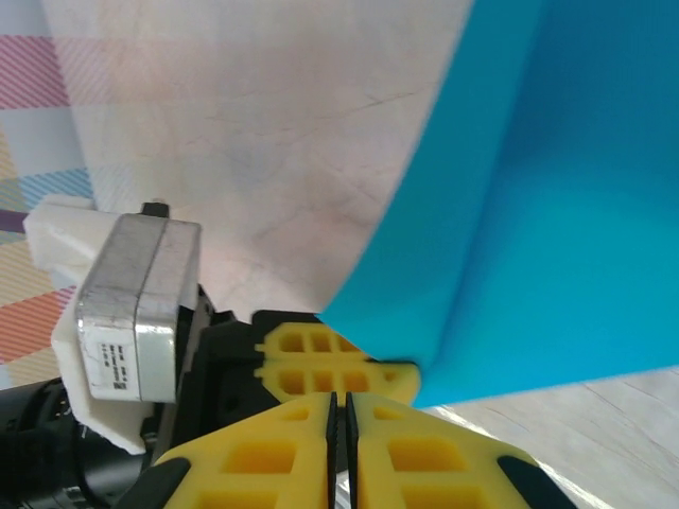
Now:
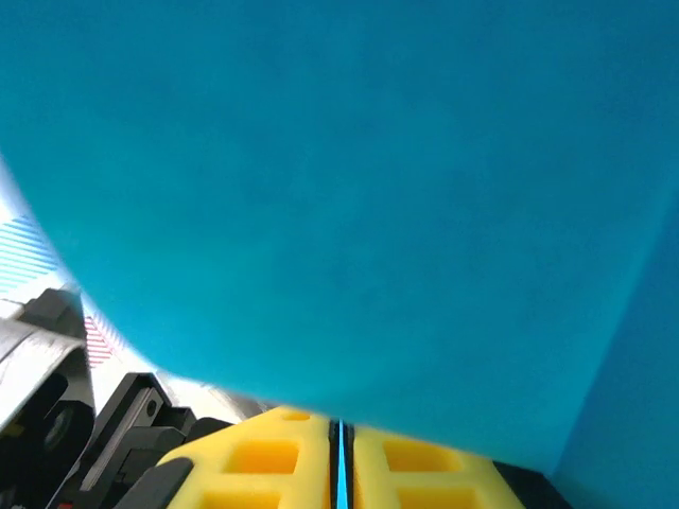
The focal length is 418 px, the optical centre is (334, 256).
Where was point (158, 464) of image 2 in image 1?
on the gripper
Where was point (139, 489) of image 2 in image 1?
on the gripper
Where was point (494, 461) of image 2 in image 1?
on the gripper
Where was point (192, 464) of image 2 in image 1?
on the gripper
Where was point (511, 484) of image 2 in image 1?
on the gripper
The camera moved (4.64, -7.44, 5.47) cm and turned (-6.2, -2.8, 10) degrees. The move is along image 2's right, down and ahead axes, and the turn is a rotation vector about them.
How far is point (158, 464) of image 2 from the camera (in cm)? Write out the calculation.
Same point in image 1: it moves with the camera, so can't triangulate
Depth ≈ 6.2 cm
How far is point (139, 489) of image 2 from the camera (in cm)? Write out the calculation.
Same point in image 1: it moves with the camera, so can't triangulate
Depth ≈ 5.6 cm
